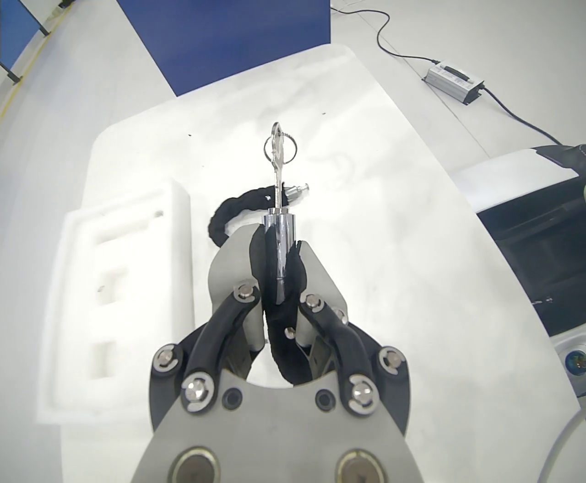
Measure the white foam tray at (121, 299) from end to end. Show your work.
Real size ≈ 30.1 cm
Edges: (112, 421), (126, 197)
Size in pixels = √((126 - 112)² + (421 - 197)²) = 224 px
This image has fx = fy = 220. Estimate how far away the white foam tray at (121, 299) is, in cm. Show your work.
Distance = focal length · real size / size in pixels = 220 · 30.1 / 224 = 29.6 cm
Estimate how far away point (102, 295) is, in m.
0.29
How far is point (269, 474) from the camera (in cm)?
4.6
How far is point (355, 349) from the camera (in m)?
0.07
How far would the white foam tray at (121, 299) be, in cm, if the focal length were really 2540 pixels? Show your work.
Distance = focal length · real size / size in pixels = 2540 · 30.1 / 224 = 341.3 cm
